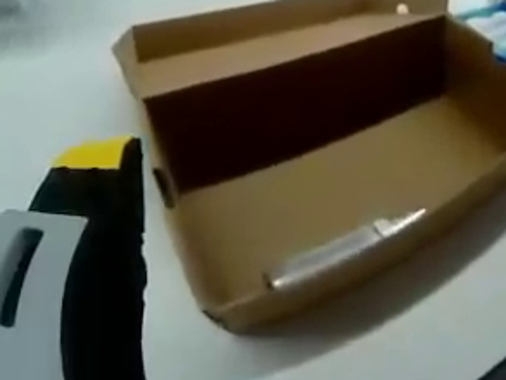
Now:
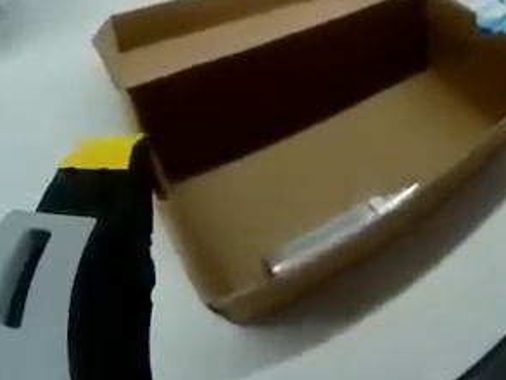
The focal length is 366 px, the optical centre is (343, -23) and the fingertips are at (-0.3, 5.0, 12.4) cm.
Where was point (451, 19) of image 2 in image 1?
[468, 48]
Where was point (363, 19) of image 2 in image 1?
[381, 44]
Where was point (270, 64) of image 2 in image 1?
[287, 83]
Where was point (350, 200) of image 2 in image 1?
[357, 220]
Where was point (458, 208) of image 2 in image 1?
[464, 234]
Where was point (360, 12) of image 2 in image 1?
[378, 37]
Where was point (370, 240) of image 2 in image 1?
[372, 262]
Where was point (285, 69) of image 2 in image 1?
[302, 90]
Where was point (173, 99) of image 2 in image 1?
[189, 111]
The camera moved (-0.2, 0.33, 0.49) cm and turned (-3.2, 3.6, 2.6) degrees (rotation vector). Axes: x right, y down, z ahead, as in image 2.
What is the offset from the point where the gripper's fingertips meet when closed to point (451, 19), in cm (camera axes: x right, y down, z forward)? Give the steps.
In image 1: (468, 48)
Lens distortion: small
With the camera's turn undone = (468, 48) rotated by (3.2, -3.6, -2.6) degrees = (444, 21)
Parallax in x = 444 - 451 = -7 px, too small to triangulate
Depth ≈ 33.9 cm
Right of the camera ≈ 10.4 cm
Down from the camera ≈ 4.1 cm
From the fingertips = (right, down, depth) - fingertips = (10.4, 4.1, 33.9) - (-0.3, 5.0, 12.4) = (10.7, -0.9, 21.5) cm
Between the fingers? no
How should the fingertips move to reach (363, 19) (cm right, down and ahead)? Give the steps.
In image 1: (381, 44)
Lens distortion: small
With the camera's turn undone = (381, 44) rotated by (3.2, -3.6, -2.6) degrees = (360, 22)
Parallax in x = 360 - 363 = -3 px, too small to triangulate
Depth ≈ 32.0 cm
Right of the camera = (x - centre x) × depth / focal length = (363 - 343) × 32.0 / 366 = 1.7 cm
Down from the camera = (y - centre y) × depth / focal length = (19 - (-23)) × 32.0 / 366 = 3.7 cm
From the fingertips = (right, down, depth) - fingertips = (1.7, 3.7, 32.0) - (-0.3, 5.0, 12.4) = (2.0, -1.3, 19.6) cm
Between the fingers? no
